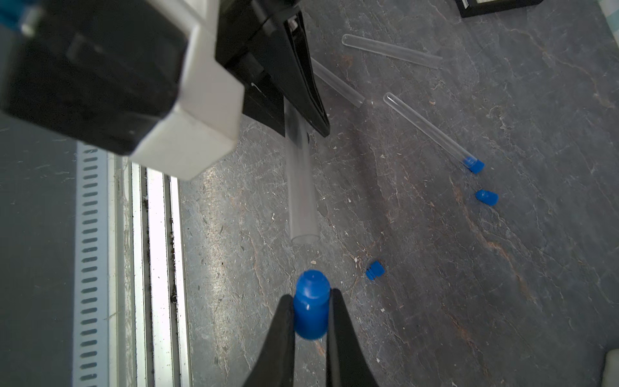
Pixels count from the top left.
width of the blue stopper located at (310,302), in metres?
0.015 metres
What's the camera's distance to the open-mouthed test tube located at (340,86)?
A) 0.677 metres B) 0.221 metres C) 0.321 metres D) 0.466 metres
C
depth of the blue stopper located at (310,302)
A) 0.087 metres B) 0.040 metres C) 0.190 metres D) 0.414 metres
A
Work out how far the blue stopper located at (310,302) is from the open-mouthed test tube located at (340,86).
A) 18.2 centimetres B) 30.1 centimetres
B
